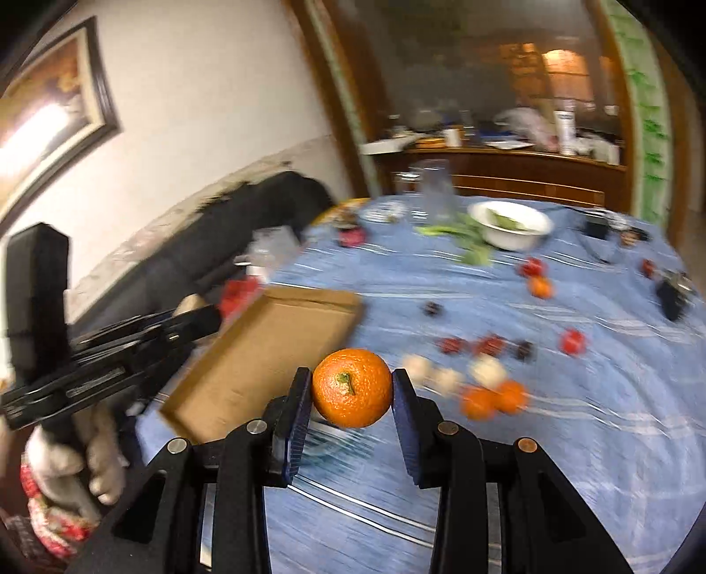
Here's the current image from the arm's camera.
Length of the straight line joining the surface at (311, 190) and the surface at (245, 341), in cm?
It's about 118.0cm.
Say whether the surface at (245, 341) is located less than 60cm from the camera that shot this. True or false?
true
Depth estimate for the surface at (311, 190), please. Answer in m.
Its depth is about 1.398m.
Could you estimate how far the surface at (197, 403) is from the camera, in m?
0.351m or so.
